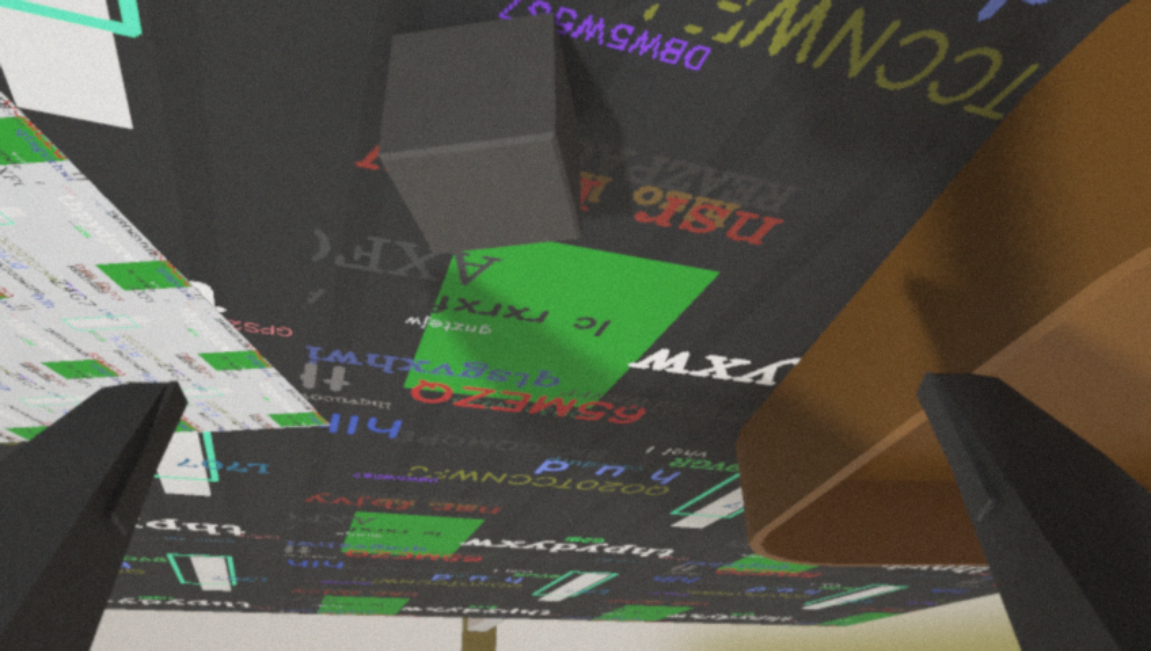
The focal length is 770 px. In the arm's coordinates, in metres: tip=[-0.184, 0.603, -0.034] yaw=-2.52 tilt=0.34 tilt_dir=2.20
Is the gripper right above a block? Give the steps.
Block: at (483, 134)
Going straight down, the gripper lands at: (553, 176)
Error right in the image ≈ -0.011 m
Error up in the image ≈ 0.008 m
Image right, in the arm's axes = (cos(yaw), sin(yaw)) = (cos(-2.52), sin(-2.52)) = (-0.813, -0.582)
Image up, in the arm's axes = (-sin(yaw), cos(yaw)) = (0.582, -0.813)
Move = error right × image right + error up × image up = -0.011 × (-0.813, -0.582) + 0.008 × (0.582, -0.813) = (0.014, 0.000) m
Target = tip + move = (-0.184, 0.603) + (0.014, 0.000) = (-0.170, 0.603) m
Distance to move = √(0.014² + 0.000²) = 0.014 m
Lined up (within 0.02 m)? 0.014 < 0.02, so yes
